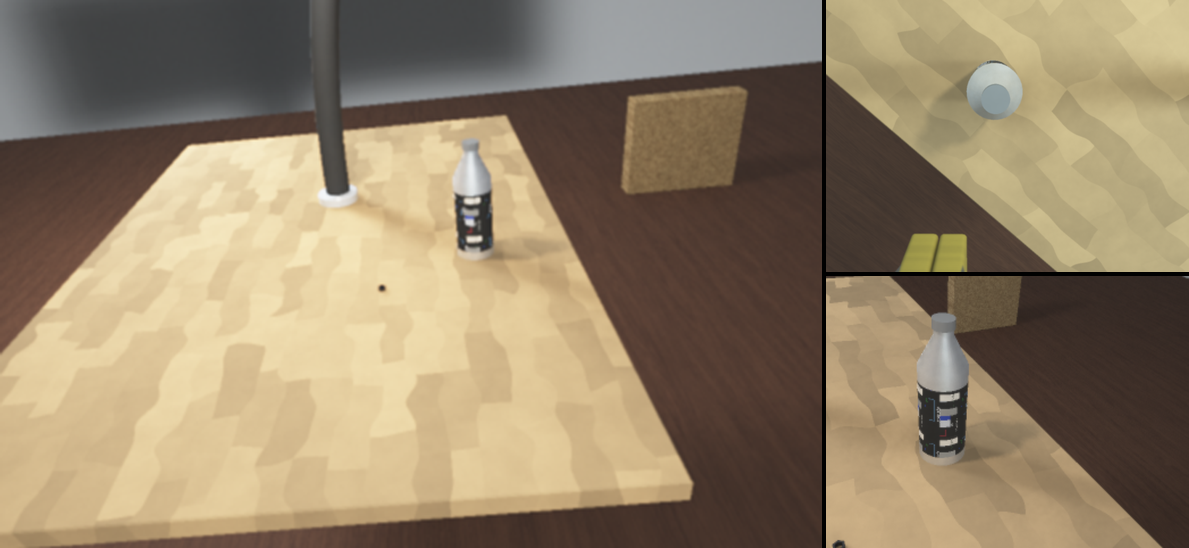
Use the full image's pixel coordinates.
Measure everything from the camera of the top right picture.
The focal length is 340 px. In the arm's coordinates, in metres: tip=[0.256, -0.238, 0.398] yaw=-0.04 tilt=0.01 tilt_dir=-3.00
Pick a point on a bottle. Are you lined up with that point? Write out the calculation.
Bottle: at (994, 92)
Going straight down, the gripper lands at: (974, 110)
Error right in the picture ≈ 0.022 m
Error up in the picture ≈ 0.029 m
Picture right, in the arm's axes = (cos(yaw), sin(yaw)) = (cos(-0.04), sin(-0.04)) = (0.999, -0.040)
Picture up, in the arm's axes = (-sin(yaw), cos(yaw)) = (0.040, 0.999)
Move = error right * picture right + error up * picture up = 0.022 * (0.999, -0.040) + 0.029 * (0.040, 0.999) = (0.023, 0.028) m
Goal = tip + move = (0.256, -0.238) + (0.023, 0.028) = (0.279, -0.210) m
Distance to move = sqrt(0.023^2 + 0.028^2) = 0.036 m
Lined up (within 0.02 m)? 0.036 >= 0.02, so no
